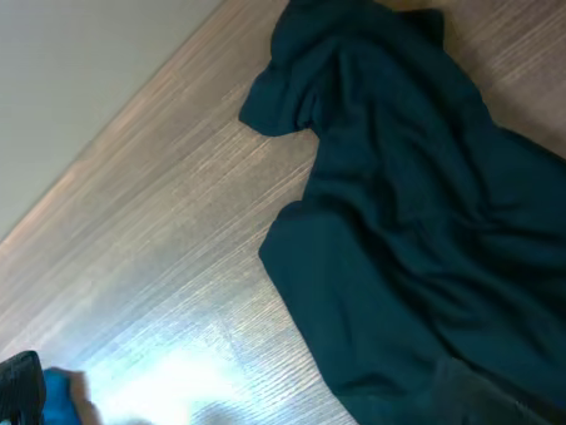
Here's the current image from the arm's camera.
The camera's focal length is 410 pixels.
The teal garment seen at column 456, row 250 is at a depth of 280 mm.
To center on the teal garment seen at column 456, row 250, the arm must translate right.
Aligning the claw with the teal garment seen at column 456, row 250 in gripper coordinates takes 143 mm right and 61 mm down.
